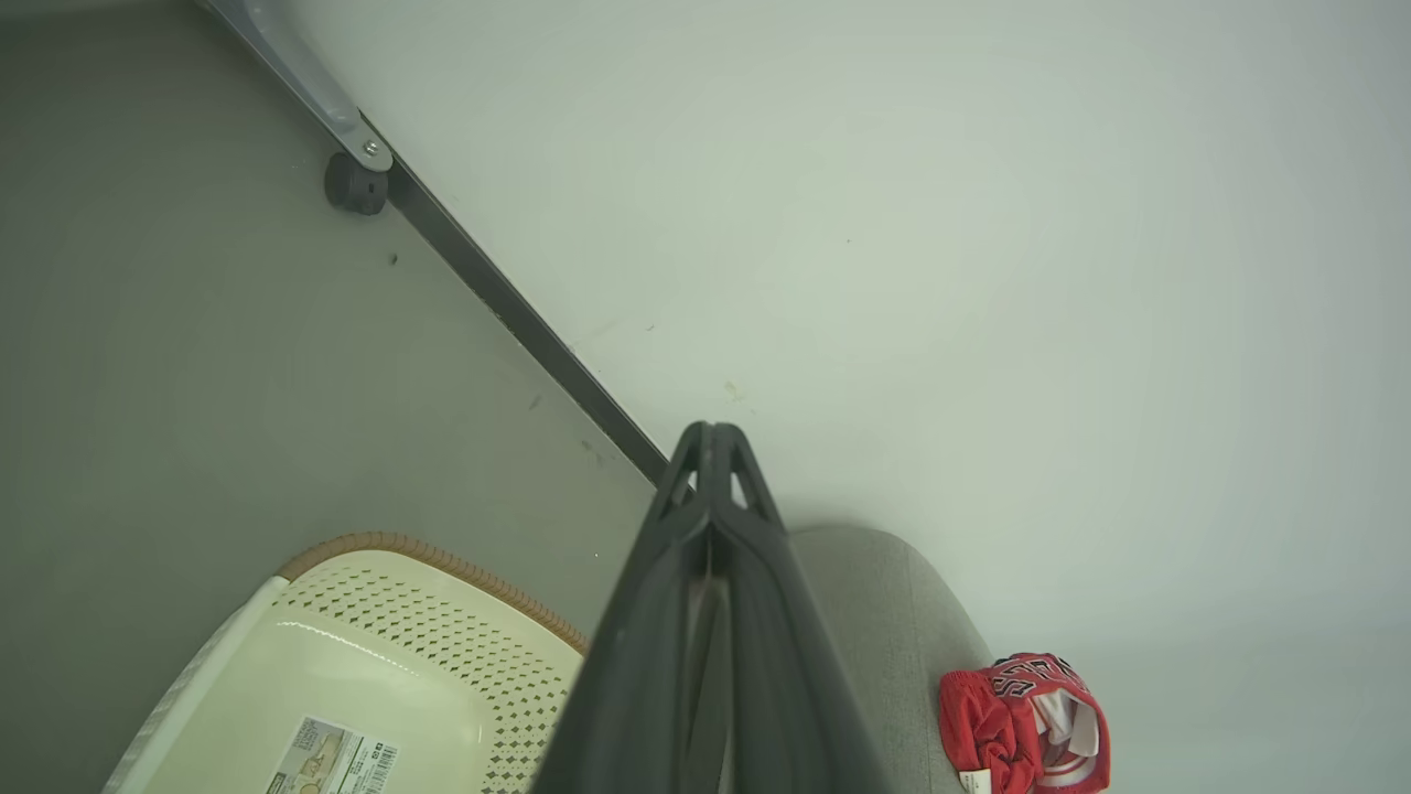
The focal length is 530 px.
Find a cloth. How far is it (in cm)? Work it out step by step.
Position in the image: (1021, 715)
Edges: (940, 723), (1105, 723)
Size in the image = 1105 − 940 = 165 px
Physical size ≈ 15.4 cm
Distance = focal length × physical size ÷ size in the image = 530 × 15.4 ÷ 165 = 49.5 cm
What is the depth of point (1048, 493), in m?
0.708
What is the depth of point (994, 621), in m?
0.909
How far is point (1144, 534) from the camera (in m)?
0.716
